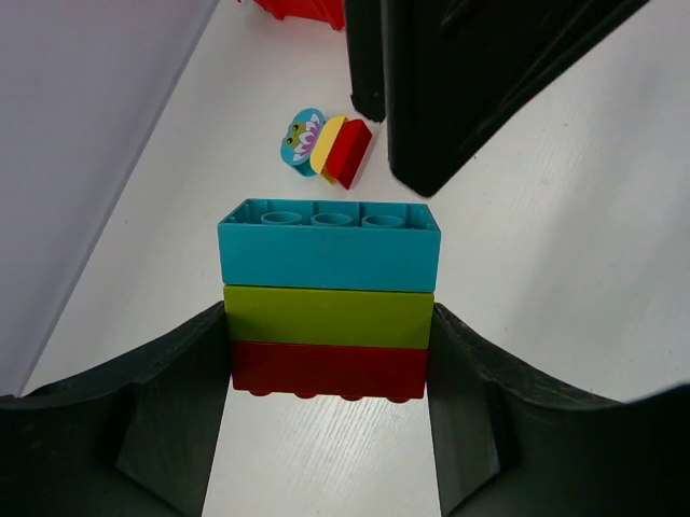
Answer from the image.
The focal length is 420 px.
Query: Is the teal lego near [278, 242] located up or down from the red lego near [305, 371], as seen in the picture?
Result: up
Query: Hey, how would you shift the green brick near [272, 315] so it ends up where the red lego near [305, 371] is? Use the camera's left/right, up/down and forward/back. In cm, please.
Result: 1.0 cm right, 1.9 cm down and 0.6 cm forward
